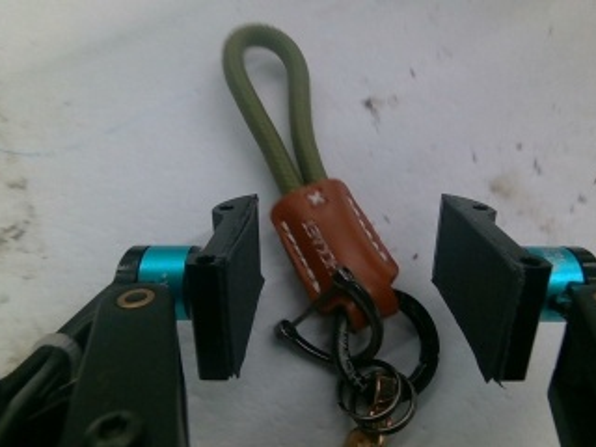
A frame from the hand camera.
Determine the distance from the keychain at pixel (334, 246) to the spot at (105, 250). Tell me briefly.
Answer: approx 6.7 cm
Determine the distance from the spot at (529, 291) to the spot at (338, 302). Tell me briefly.
Answer: approx 4.3 cm
Determine the distance from the spot at (377, 108) to the spot at (371, 125). Tell me briefly.
Answer: approx 0.8 cm
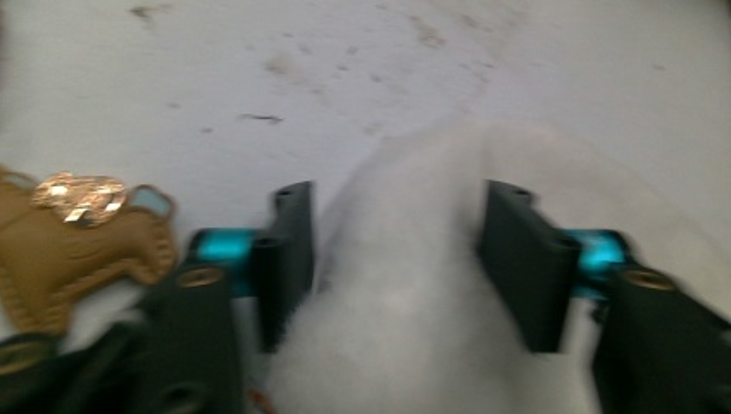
Determine the distance from the spot at (356, 395) to the gold ornament at pixel (81, 233). Tell me briefly.
Answer: approx 7.6 cm
Determine the distance from the spot at (19, 131) to the spot at (371, 382). Tell me briefly.
Answer: approx 11.7 cm
Determine the distance from the spot at (333, 254) to the spot at (680, 301). Tell me briefly.
Answer: approx 7.7 cm
